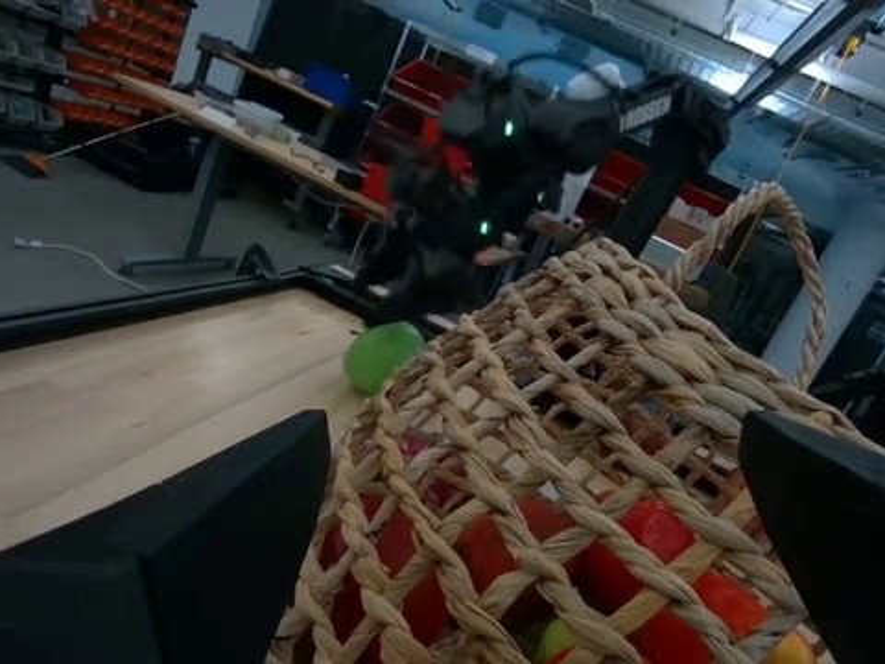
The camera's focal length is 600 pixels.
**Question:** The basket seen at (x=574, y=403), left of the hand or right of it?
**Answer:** Right.

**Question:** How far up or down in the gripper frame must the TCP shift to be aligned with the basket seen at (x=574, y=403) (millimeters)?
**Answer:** Down: 22 mm.

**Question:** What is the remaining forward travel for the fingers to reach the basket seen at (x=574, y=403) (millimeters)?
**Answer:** 62 mm.

